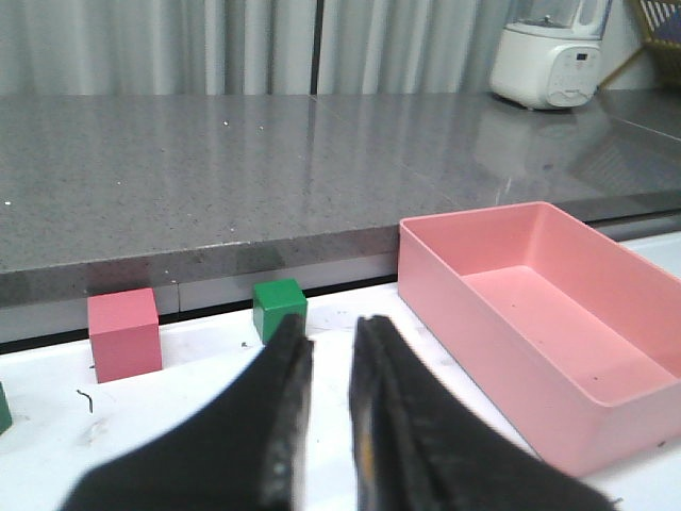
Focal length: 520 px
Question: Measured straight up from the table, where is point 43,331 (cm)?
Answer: Roughly 1.5 cm.

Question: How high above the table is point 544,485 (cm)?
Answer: Roughly 32.6 cm.

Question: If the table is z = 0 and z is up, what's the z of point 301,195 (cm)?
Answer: Roughly 9.2 cm.

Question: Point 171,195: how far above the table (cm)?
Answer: Roughly 9.3 cm.

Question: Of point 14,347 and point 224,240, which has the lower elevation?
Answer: Point 14,347.

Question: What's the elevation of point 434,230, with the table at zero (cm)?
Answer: Roughly 8.3 cm.

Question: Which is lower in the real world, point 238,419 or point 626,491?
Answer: Point 626,491.

